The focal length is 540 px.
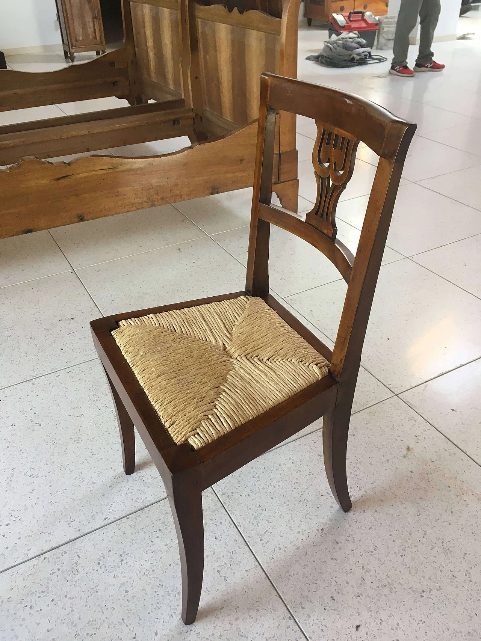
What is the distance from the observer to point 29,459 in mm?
1338

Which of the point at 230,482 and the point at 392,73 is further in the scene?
the point at 392,73

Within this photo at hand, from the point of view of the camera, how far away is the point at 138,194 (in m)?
2.10

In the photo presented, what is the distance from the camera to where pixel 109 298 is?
76.1 inches

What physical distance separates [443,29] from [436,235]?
5.50 meters

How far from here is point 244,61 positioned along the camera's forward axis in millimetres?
2213

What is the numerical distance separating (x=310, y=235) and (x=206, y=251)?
1.20m

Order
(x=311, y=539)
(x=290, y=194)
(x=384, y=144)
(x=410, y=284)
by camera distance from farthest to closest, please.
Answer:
(x=290, y=194) > (x=410, y=284) > (x=311, y=539) > (x=384, y=144)

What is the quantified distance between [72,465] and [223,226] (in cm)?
137

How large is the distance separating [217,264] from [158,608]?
133 centimetres

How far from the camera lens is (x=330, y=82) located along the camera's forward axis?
15.7 feet

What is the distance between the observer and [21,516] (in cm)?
121

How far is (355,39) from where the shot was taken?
17.9ft

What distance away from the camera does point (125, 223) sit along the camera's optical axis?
2447 mm

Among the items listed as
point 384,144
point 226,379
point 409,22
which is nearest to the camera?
point 384,144

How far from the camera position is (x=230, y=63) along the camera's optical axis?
2326 millimetres

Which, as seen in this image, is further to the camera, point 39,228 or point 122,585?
point 39,228

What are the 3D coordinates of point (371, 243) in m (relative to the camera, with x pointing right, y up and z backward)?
(0.20, 0.12, -0.84)

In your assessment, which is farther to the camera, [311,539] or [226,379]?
[311,539]

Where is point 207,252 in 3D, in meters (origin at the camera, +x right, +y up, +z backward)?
(-0.13, 0.28, -2.20)

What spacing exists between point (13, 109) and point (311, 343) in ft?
8.41

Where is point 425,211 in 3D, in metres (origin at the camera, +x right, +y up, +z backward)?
(0.86, 0.51, -2.50)

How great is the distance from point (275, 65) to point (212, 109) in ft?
2.21
